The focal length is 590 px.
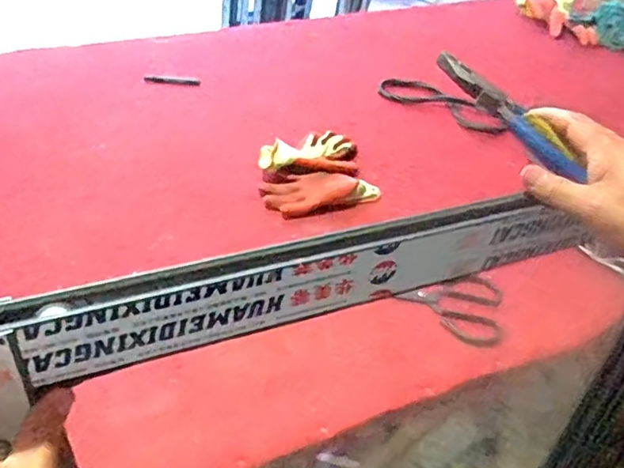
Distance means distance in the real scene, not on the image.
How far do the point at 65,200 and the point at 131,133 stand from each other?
0.28 metres

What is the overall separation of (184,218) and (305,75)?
69.3 cm

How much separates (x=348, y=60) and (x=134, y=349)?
4.795ft

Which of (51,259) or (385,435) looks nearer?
(51,259)

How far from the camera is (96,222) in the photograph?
112.3cm

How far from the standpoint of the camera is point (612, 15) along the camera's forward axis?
79.52 inches

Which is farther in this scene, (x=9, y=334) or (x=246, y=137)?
(x=246, y=137)

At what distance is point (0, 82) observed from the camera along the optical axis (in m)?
1.32

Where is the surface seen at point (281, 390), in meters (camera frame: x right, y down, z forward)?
(-0.043, 0.220, 0.827)

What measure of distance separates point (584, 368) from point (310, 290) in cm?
130.6

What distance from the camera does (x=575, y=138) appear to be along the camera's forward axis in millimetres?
497

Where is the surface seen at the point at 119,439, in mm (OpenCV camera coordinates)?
(-260, 277, 793)

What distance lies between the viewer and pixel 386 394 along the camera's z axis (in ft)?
2.79

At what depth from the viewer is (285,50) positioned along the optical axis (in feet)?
5.67

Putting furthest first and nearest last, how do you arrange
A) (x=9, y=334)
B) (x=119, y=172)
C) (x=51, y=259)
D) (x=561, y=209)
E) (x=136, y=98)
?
(x=136, y=98) > (x=119, y=172) > (x=51, y=259) > (x=561, y=209) > (x=9, y=334)

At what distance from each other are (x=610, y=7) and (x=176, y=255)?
1.78m

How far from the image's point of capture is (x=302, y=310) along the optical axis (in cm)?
43.9

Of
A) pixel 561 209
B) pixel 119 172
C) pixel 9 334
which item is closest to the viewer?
pixel 9 334

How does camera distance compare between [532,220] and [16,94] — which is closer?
[532,220]

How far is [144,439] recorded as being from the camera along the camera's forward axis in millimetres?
797

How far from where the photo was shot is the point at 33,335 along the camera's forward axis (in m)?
0.36

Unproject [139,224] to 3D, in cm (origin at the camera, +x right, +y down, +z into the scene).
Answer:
(-33.1, -1.9, 113.0)

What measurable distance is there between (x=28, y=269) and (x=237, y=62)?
33.79 inches
